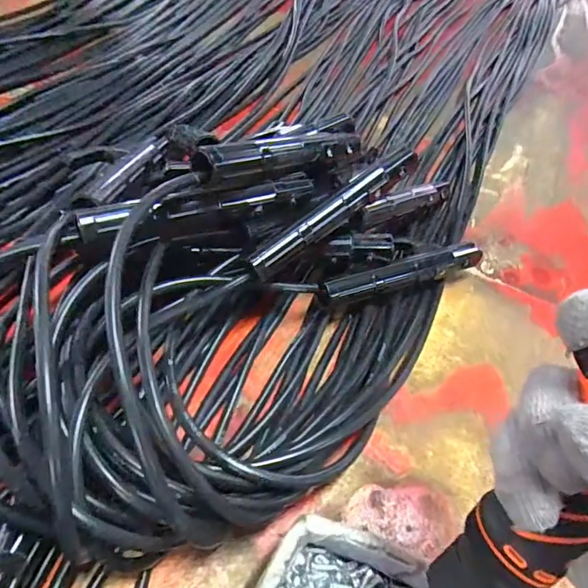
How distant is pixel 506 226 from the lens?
1.982ft

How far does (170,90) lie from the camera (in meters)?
0.71

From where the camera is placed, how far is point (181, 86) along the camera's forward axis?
72.0 centimetres

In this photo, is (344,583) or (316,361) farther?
(316,361)

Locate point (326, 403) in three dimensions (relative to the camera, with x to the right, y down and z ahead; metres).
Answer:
(0.028, 0.091, 0.384)

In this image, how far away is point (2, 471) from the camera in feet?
0.81

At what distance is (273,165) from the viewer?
388mm

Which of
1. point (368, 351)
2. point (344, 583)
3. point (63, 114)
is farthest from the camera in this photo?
point (63, 114)

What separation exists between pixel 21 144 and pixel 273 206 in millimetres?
404

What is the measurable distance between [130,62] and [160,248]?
0.56 m

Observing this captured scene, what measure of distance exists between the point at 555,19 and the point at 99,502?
1.33 m

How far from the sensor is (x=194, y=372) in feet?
1.34

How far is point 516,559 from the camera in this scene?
18.7cm

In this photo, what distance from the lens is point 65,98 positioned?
67.3 centimetres

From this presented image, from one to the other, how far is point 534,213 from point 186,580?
59.2 cm

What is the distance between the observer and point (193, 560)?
12.70 inches

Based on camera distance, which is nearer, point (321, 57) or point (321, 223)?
point (321, 223)

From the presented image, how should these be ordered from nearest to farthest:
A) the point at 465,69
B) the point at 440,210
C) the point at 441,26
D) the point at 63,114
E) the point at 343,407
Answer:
the point at 343,407 < the point at 440,210 < the point at 63,114 < the point at 465,69 < the point at 441,26

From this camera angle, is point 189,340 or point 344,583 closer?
point 344,583

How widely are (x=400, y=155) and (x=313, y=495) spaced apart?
310 mm

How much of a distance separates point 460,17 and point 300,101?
1.789 ft

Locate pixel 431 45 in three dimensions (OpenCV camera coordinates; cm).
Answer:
(27.8, -50.0, 92.4)

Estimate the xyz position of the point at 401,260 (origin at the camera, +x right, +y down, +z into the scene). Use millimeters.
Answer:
(108, -34, 462)
